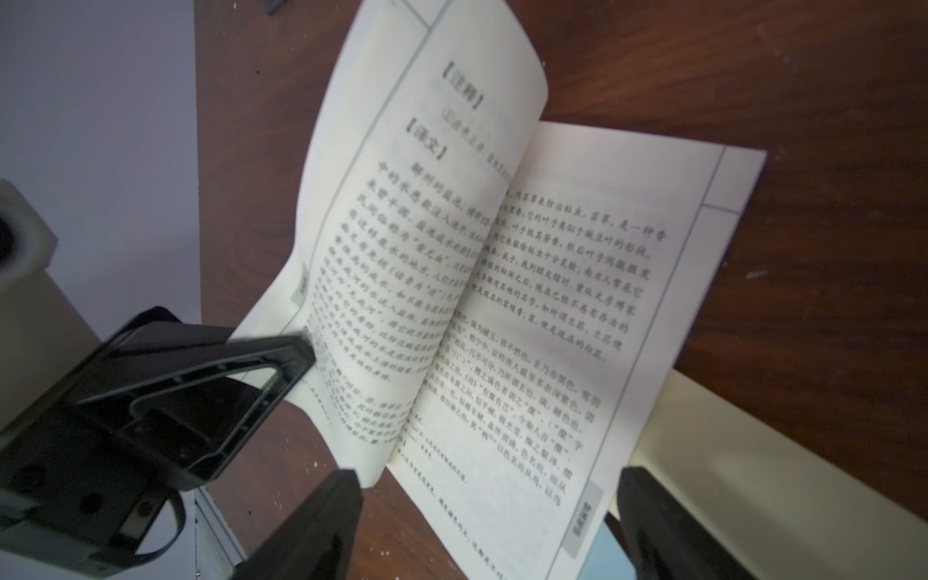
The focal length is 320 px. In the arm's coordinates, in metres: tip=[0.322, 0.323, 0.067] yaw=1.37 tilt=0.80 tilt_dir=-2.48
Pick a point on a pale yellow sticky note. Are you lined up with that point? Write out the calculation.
Pale yellow sticky note: pixel (752, 452)
Going straight down, the gripper lands at: (548, 425)
Offset right in the image ≈ 0.065 m
Offset up in the image ≈ 0.006 m, after correcting for the viewing angle (in raw pixels, the point is below the landing spot)
Image right, in the arm's axes = (cos(yaw), sin(yaw)) = (cos(1.37), sin(1.37)) = (0.199, 0.980)
Image up, in the arm's axes = (-sin(yaw), cos(yaw)) = (-0.980, 0.199)
Move = offset right × image right + offset up × image up = 0.065 × (0.199, 0.980) + 0.006 × (-0.980, 0.199) = (0.007, 0.065) m
New position = tip + move = (0.322, 0.323) + (0.007, 0.065) = (0.329, 0.388) m
Distance to move = √(0.007² + 0.065²) = 0.065 m
Lined up (within 0.02 m)? 0.065 ≥ 0.02, so no
